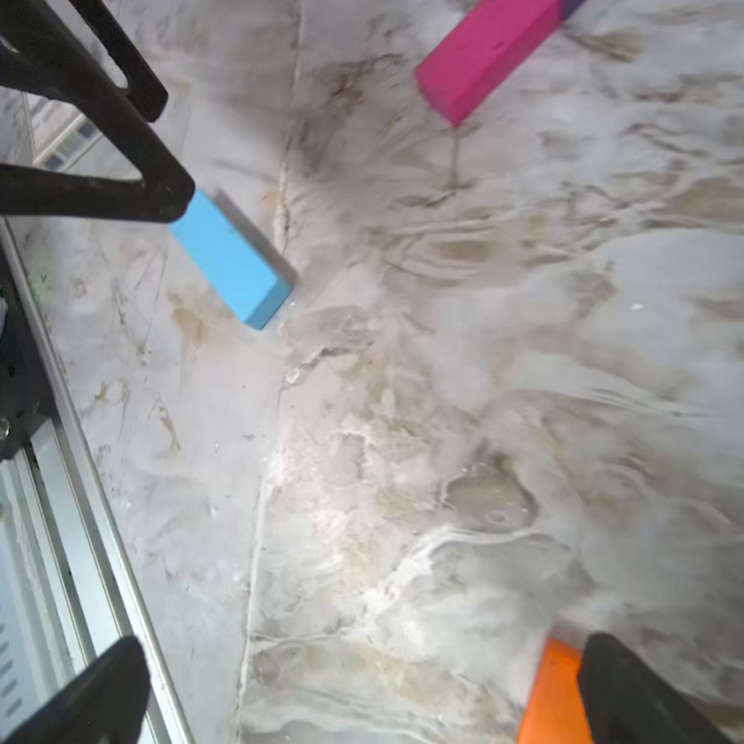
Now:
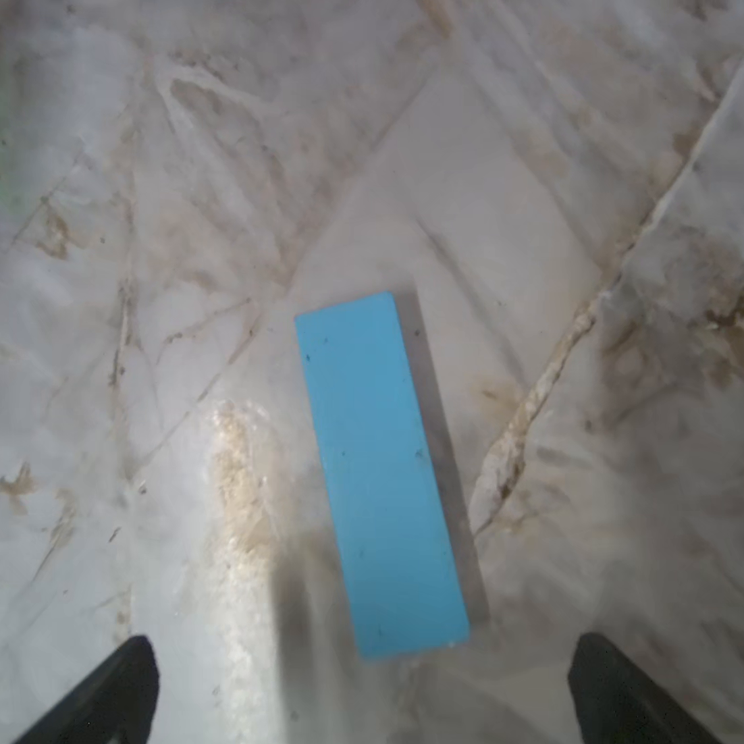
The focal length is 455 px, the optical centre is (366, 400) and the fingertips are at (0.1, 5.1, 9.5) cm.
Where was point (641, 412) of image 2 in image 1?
[325, 151]
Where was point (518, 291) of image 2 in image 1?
[256, 151]
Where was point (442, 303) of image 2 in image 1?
[231, 182]
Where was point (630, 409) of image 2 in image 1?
[320, 154]
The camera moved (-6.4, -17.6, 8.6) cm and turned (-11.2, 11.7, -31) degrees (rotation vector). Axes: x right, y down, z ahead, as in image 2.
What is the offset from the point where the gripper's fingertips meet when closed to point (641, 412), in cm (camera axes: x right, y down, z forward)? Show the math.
In image 1: (325, 151)
Lens distortion: small, but non-square pixels can throw off triangulation
Estimated depth ≈ 12.6 cm
Right of the camera = (x - centre x) · depth / focal length = (641 - 366) · 12.6 / 455 = 7.6 cm
Down from the camera = (y - centre y) · depth / focal length = (412 - 400) · 12.6 / 455 = 0.3 cm
Offset = (right, down, depth) - fingertips = (7.6, 0.3, 12.6) - (0.1, 5.1, 9.5) = (7.5, -4.8, 3.1) cm
Between the fingers? no
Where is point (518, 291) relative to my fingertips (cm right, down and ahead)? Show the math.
In image 1: (256, 151)
Lens distortion: small
With the camera's turn undone = (256, 151) rotated by (11.2, -11.7, 31) degrees = (336, -46)
Disparity in y = -46 - 291 = -337 px
Pixels from centre = -46 - 400 = -446 px
Depth = (focal length · move down - pixels from centre · move ahead) / disparity = (455 · (-17.6) - (-446) · 8.6) / (-337) = (-8008 - (-3835.6)) / (-337) = -4172.4 / (-337) = 12.4 cm
Right of the camera ≈ 4.1 cm
Down from the camera ≈ -2.8 cm
Offset = (right, down, depth) - fingertips = (4.1, -2.8, 12.4) - (0.1, 5.1, 9.5) = (4.0, -7.9, 2.9) cm
Between the fingers? no
